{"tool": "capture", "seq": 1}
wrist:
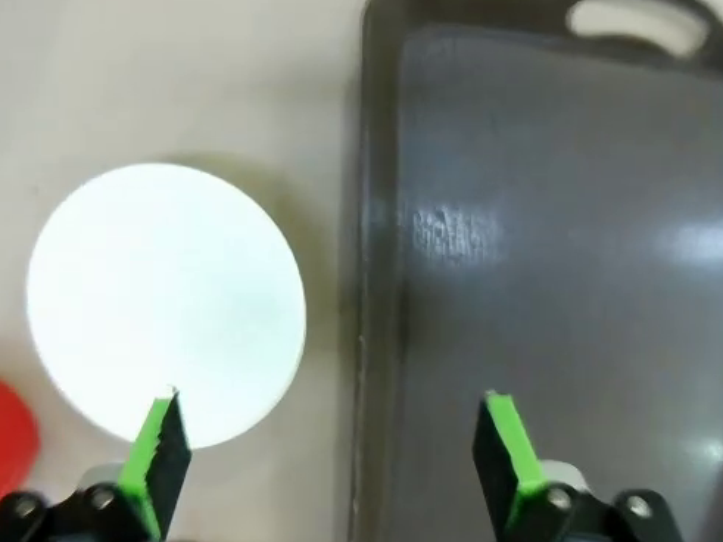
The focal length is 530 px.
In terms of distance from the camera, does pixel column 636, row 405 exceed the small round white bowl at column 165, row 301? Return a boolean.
true
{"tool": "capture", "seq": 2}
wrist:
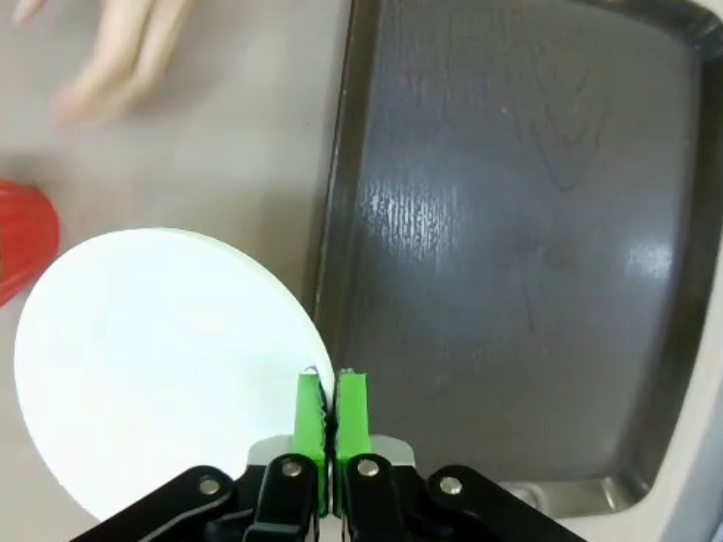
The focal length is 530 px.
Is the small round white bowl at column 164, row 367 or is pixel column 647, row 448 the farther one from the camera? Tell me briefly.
Pixel column 647, row 448 is further away.
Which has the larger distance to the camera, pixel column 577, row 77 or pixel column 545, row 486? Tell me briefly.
Pixel column 545, row 486 is farther.
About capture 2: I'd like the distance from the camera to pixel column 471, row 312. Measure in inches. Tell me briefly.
Around 13.5 in.
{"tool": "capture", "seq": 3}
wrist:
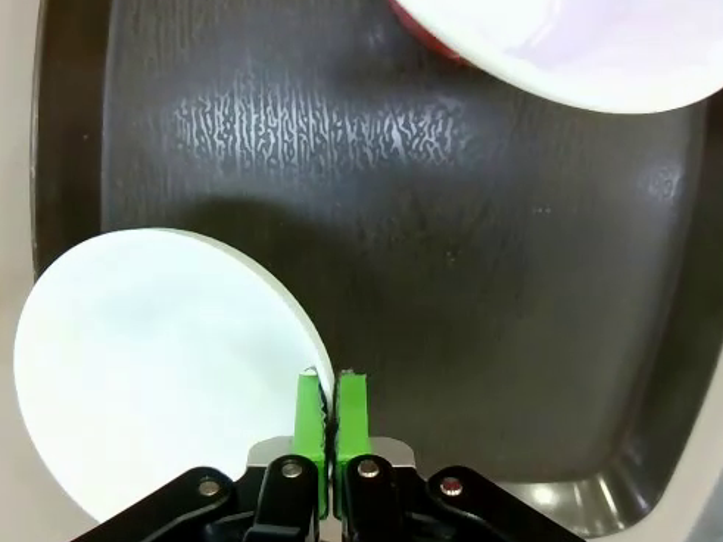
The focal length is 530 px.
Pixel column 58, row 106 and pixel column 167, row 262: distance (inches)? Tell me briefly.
Approximately 3.4 in.
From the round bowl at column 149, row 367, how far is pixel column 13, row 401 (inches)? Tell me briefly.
5.3 in or so.
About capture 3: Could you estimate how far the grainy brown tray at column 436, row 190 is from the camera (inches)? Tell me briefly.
Close to 7.9 in.
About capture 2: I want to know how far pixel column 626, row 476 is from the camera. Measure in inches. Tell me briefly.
Looks like 15.1 in.
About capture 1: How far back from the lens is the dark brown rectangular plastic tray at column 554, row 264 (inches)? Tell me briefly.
About 9.8 in from the camera.
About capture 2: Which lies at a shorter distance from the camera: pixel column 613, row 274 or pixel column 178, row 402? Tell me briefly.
Pixel column 178, row 402.
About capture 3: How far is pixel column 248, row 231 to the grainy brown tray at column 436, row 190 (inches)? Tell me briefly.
Roughly 2.9 in in a straight line.
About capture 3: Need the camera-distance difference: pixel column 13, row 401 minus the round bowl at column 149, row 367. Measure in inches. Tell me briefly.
2.6 in more distance.
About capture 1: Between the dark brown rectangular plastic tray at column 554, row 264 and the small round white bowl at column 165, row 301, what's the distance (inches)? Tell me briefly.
~7.0 in
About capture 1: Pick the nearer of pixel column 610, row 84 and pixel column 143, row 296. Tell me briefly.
Pixel column 143, row 296, by the look of it.
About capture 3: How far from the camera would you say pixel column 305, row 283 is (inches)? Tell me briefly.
8.3 in or so.
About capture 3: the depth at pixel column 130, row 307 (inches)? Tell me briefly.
Maybe 6.1 in.
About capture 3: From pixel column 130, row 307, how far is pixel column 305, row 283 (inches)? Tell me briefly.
Somewhere around 2.9 in.
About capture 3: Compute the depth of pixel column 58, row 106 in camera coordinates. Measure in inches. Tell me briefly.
6.8 in, roughly.
